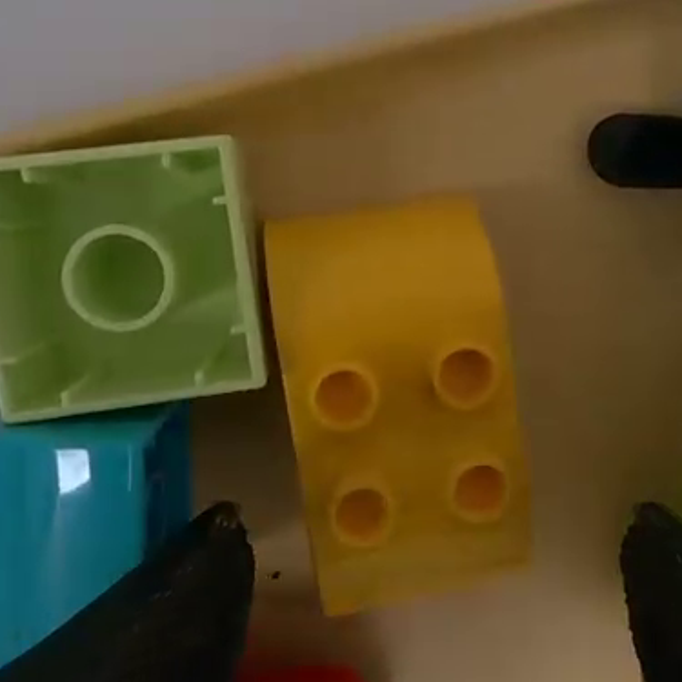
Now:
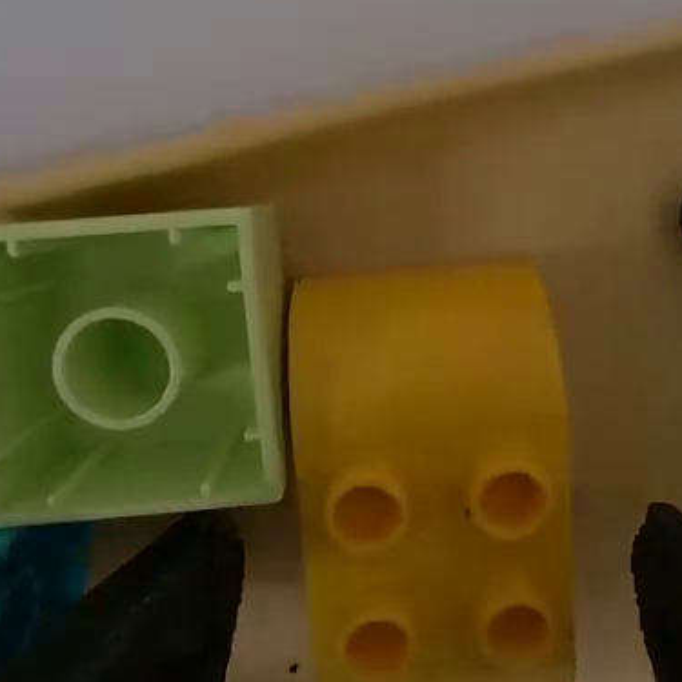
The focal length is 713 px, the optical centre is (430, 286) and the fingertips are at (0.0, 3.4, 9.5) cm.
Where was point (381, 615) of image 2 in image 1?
[364, 483]
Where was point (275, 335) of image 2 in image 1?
[252, 252]
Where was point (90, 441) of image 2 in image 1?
[96, 346]
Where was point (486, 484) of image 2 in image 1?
[444, 361]
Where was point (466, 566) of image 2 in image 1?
[431, 437]
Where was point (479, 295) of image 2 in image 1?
[426, 220]
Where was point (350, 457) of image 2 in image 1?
[325, 351]
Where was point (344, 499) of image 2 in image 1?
[323, 384]
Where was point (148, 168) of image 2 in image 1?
[138, 109]
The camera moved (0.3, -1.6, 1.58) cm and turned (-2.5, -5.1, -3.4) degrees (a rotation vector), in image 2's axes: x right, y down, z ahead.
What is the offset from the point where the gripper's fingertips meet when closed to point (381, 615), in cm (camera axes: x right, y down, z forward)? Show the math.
Same point in image 1: (364, 483)
Lens distortion: small
Corrected for the turn = (364, 483) rotated by (2.5, 5.1, 3.4) degrees = (418, 447)
Shift in y = 447 - 615 = -168 px
Pixels from centre = 447 - 286 = 161 px
Depth = (focal length · move down - pixels from centre · move ahead) / shift = (713 · (-1.6) - 161 · 1.58) / (-168) = (-1140.8 - 254.38) / (-168) = -1395.18 / (-168) = 8.3 cm
Right of the camera = (x - centre x) · depth / focal length = (381 - 430) · 8.3 / 713 = -0.6 cm
Down from the camera = (y - centre y) · depth / focal length = (615 - 286) · 8.3 / 713 = 3.8 cm
From the fingertips = (right, down, depth) - fingertips = (-0.6, 3.8, 8.3) - (0.0, 3.4, 9.5) = (-0.6, 0.4, -1.2) cm
Between the fingers? yes
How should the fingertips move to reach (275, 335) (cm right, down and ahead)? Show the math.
Same point in image 1: (252, 252)
Lens distortion: small
Corrected for the turn = (252, 252) rotated by (2.5, 5.1, 3.4) degrees = (321, 213)
Shift in y = 213 - 335 = -122 px
Pixels from centre = 213 - 286 = -73 px
Depth = (focal length · move down - pixels from centre · move ahead) / shift = (713 · (-1.6) - (-73) · 1.58) / (-122) = (-1140.8 - (-115.34)) / (-122) = -1025.46 / (-122) = 8.4 cm
Right of the camera = (x - centre x) · depth / focal length = (275 - 430) · 8.4 / 713 = -1.8 cm
Down from the camera = (y - centre y) · depth / focal length = (335 - 286) · 8.4 / 713 = 0.6 cm
From the fingertips = (right, down, depth) - fingertips = (-1.8, 0.6, 8.4) - (0.0, 3.4, 9.5) = (-1.8, -2.8, -1.1) cm
Between the fingers? no
